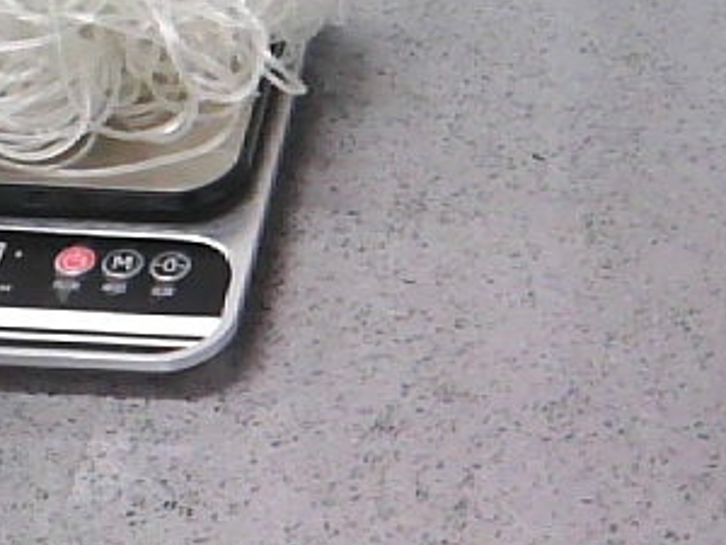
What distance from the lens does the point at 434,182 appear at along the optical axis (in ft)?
1.39

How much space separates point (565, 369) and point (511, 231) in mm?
64

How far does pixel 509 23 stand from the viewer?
494 millimetres

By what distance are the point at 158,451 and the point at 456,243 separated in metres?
0.12

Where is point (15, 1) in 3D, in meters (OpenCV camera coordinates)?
(-0.098, -0.076, 0.353)

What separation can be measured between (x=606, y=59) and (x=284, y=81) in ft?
0.44

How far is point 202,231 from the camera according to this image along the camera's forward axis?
0.38 m

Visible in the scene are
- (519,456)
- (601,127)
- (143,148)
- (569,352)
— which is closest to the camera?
(519,456)

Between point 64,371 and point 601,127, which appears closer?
point 64,371

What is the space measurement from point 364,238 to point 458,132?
67mm

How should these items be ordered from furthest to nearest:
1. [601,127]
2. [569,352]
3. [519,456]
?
[601,127] → [569,352] → [519,456]

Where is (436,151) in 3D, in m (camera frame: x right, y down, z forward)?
(0.027, -0.044, 0.436)

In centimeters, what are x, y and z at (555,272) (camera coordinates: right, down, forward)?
(6.3, 0.0, 38.7)

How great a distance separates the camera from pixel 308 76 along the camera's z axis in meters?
0.47

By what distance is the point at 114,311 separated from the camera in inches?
13.95

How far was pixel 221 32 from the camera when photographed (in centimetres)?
37.5

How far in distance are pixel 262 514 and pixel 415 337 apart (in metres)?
0.08

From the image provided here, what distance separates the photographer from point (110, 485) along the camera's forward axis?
0.34 metres

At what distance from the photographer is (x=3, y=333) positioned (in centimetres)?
35.2

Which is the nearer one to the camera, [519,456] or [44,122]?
[519,456]

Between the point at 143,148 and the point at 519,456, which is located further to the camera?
the point at 143,148

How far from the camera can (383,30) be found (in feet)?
1.62
